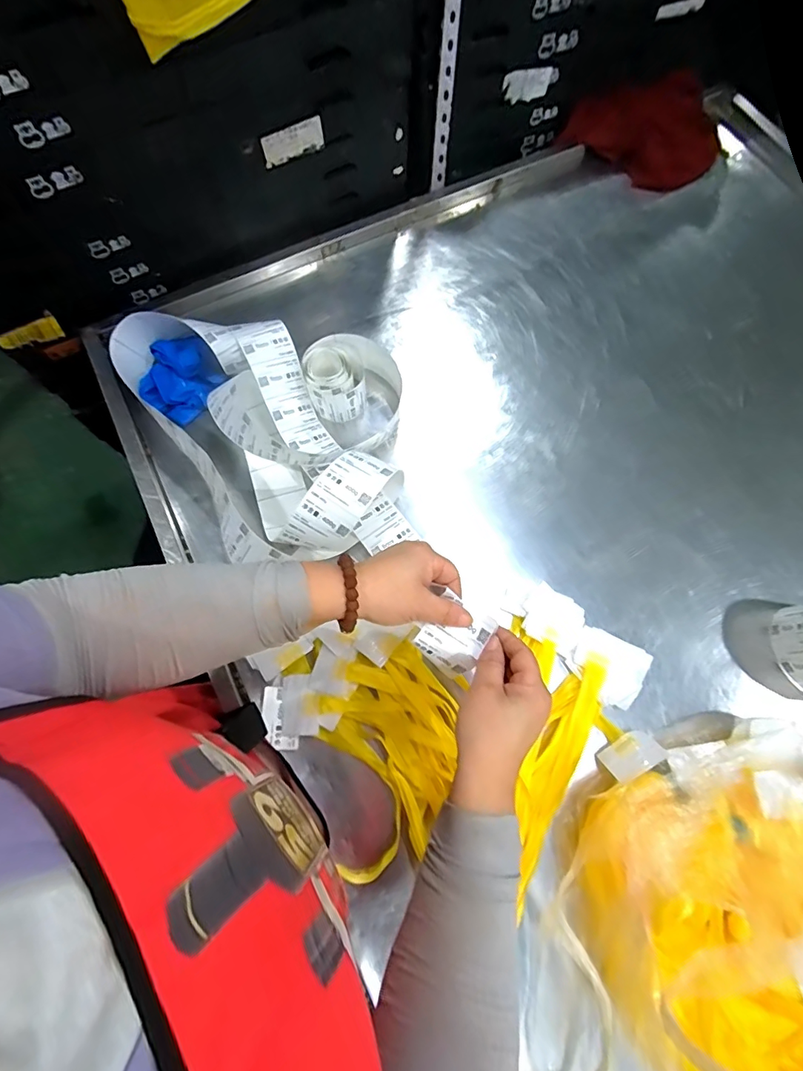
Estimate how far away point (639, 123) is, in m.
0.715
